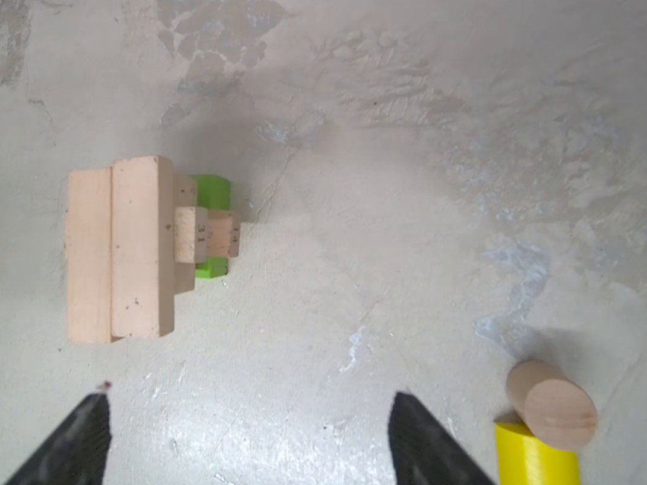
distance between the tan wooden cylinder at (553, 403) and the green oblong block at (212, 193)	19.8cm
camera-to-tan wooden cylinder at (553, 403) distance	22.1cm
the green oblong block at (212, 193) z-depth	24.5cm
greater camera distance (the spot at (625, 422), the spot at (10, 165))	The spot at (10, 165)
range the spot at (470, 102) to the glossy yellow cylinder at (537, 468)	18.1cm
measured depth of the glossy yellow cylinder at (537, 468)	23.5cm
